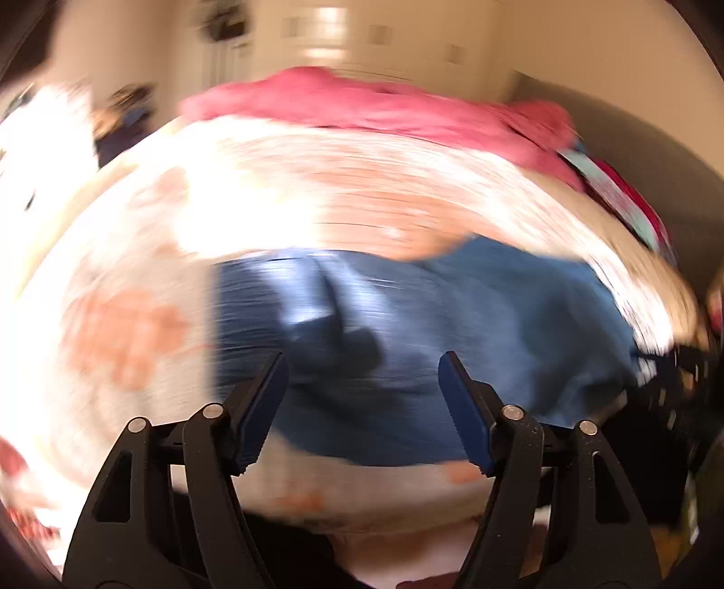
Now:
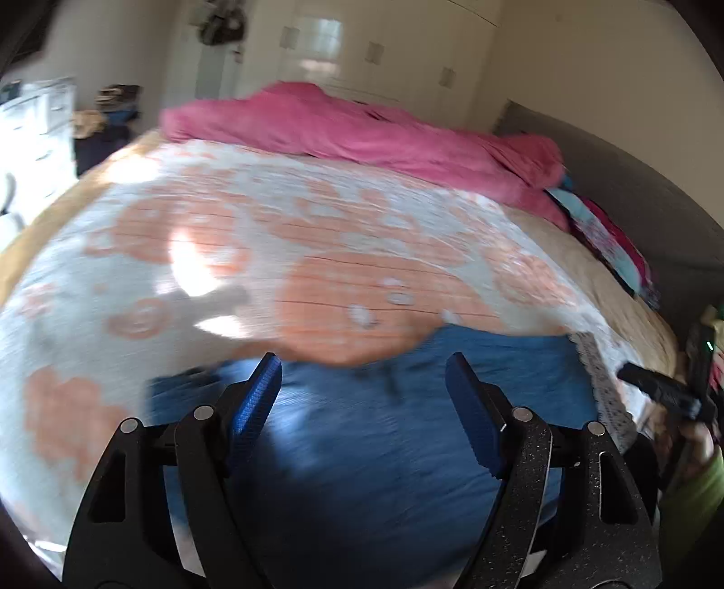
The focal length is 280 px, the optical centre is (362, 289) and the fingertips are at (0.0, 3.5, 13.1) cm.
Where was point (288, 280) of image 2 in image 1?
[326, 209]
